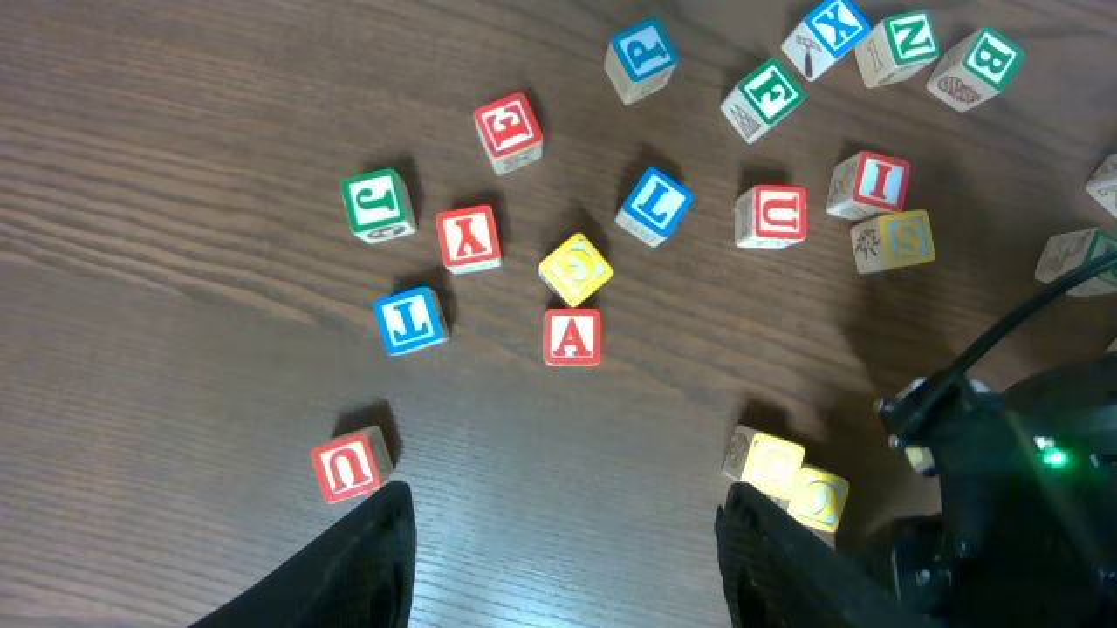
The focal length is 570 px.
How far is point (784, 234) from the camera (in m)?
0.314
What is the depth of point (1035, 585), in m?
0.205
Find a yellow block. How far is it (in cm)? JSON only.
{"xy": [576, 271], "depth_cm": 30.7}
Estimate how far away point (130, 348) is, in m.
0.319
